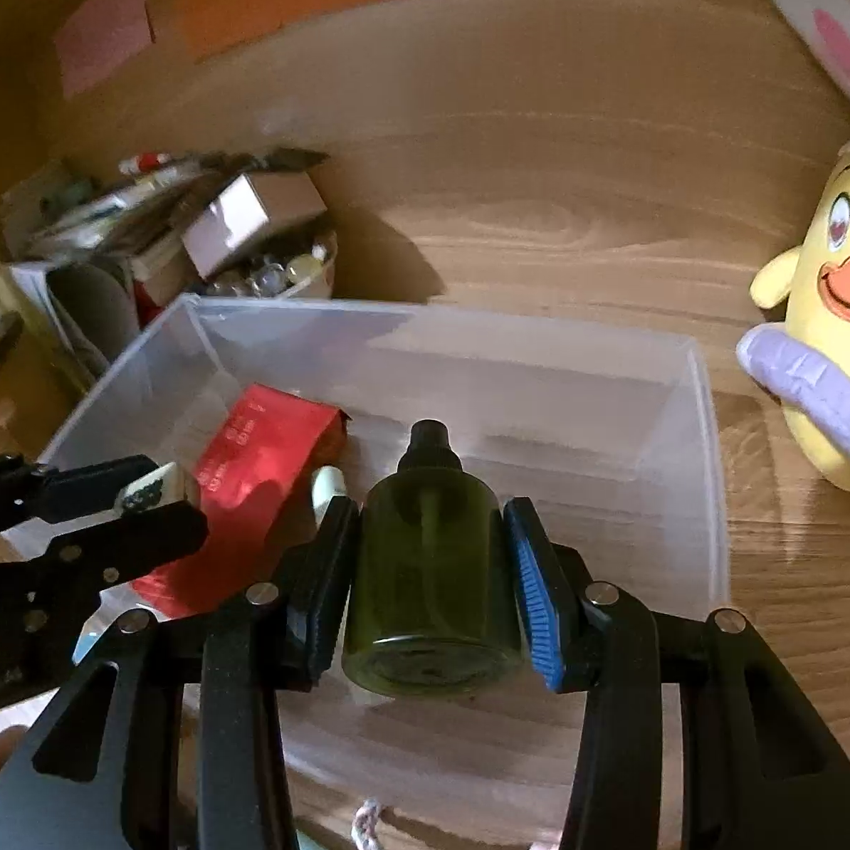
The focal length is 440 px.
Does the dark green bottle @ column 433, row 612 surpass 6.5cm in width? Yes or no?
No.
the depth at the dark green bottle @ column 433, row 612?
8cm.
